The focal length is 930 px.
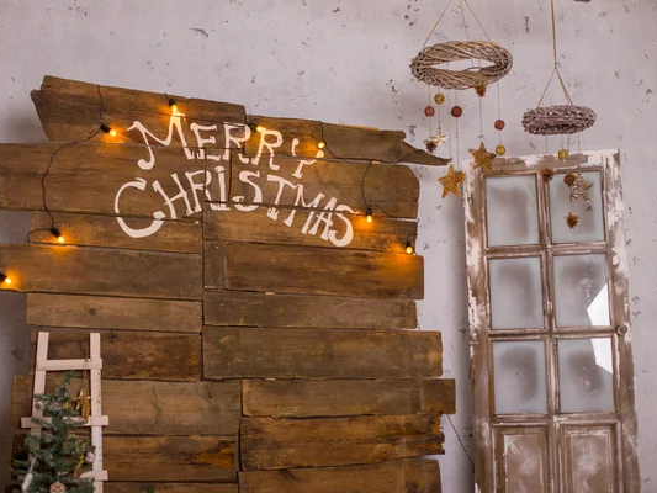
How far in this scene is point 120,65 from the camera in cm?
486

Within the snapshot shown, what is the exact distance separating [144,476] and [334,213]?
1582 millimetres

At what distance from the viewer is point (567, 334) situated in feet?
16.3

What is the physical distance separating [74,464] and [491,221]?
8.34ft

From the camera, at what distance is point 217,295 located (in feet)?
14.4

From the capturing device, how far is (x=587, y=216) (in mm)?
5057

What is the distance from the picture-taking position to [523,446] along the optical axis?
4.90m

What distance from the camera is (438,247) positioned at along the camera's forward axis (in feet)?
17.2

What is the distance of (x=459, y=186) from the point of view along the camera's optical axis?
5201 mm

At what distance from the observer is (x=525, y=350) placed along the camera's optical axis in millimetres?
4984

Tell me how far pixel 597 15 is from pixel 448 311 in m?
1.98

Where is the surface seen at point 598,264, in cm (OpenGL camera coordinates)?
(146, -10, -503)

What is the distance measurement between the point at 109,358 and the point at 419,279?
5.45 ft

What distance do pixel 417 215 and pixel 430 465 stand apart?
134 cm

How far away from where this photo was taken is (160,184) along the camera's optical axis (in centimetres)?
438

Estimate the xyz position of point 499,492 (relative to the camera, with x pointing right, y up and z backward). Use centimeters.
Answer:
(90, -129, -487)

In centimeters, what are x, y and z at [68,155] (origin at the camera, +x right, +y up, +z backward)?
(-119, 41, -422)

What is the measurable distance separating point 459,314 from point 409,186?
0.81 meters

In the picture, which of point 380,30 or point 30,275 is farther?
point 380,30

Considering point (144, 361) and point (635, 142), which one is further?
point (635, 142)

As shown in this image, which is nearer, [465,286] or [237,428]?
[237,428]
